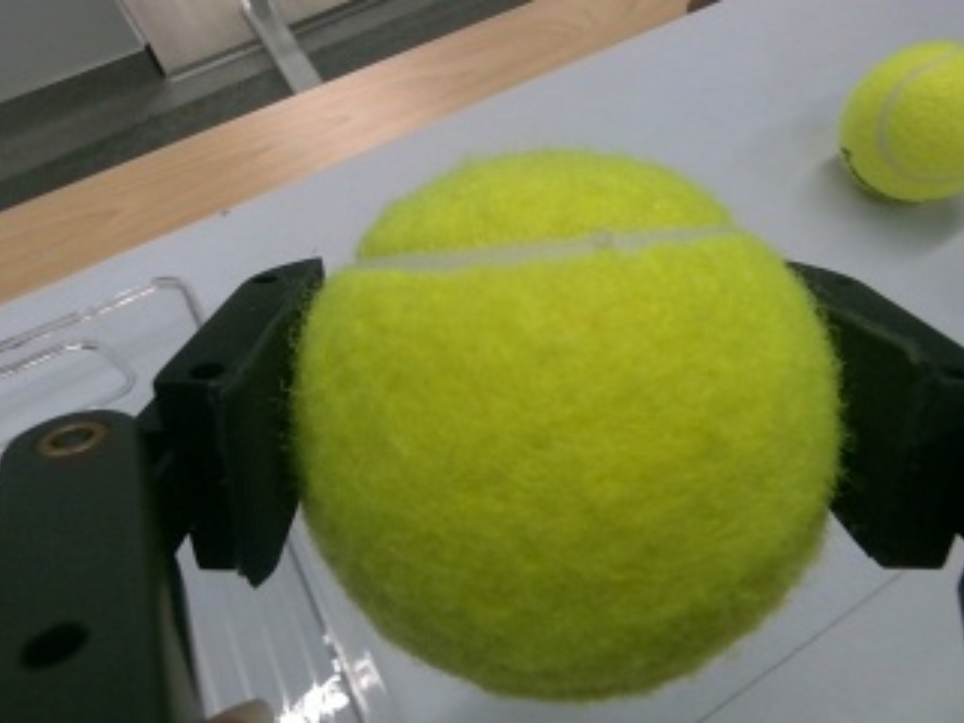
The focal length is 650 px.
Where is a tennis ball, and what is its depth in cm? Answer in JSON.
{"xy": [935, 103], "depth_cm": 25.9}
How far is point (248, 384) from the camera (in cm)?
7.8
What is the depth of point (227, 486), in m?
0.077
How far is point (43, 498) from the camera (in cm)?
6.4
